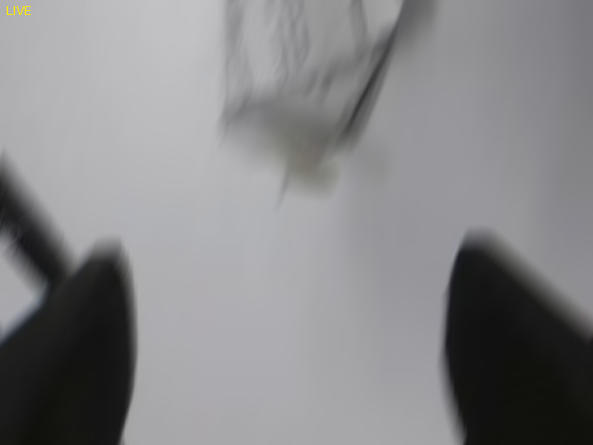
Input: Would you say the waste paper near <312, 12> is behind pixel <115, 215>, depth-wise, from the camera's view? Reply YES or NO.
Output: NO
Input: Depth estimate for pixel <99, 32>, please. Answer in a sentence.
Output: It's 0.206 m away.
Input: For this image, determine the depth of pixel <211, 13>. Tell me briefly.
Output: Approximately 0.202 m.
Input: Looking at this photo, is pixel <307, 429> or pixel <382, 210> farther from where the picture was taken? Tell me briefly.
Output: pixel <307, 429>
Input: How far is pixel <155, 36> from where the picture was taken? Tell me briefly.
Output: 0.205 m from the camera.
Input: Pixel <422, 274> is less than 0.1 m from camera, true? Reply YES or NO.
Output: NO
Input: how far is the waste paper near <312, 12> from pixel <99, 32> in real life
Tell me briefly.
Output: Roughly 0.061 m in a straight line.
